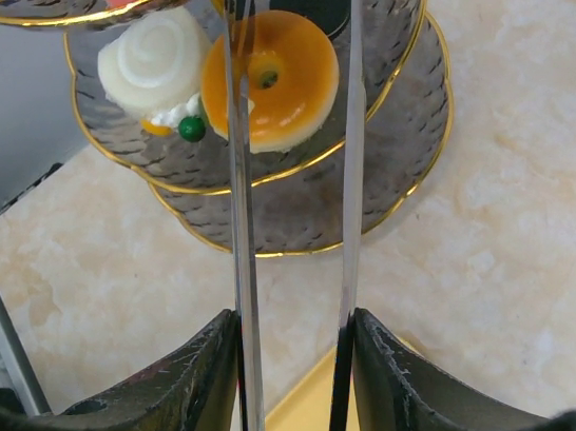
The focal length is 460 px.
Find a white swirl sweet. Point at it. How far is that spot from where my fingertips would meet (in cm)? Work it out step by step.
Where the fingertips would meet: at (296, 319), depth ≈ 14.9 cm
White swirl sweet: at (151, 60), depth ≈ 22.7 cm
Ahead = object depth − fingertip depth = 22.7 − 14.9 = 7.8 cm
Right of the fingertips ≈ -7.5 cm
Down from the fingertips ≈ -11.8 cm
Total distance = √(ahead² + right² + down²) = √(7.8² + (-7.5)² + (-11.8)²) = 16.0 cm
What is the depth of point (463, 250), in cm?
31.4
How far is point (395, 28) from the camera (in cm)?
20.2
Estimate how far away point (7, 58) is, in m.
0.378
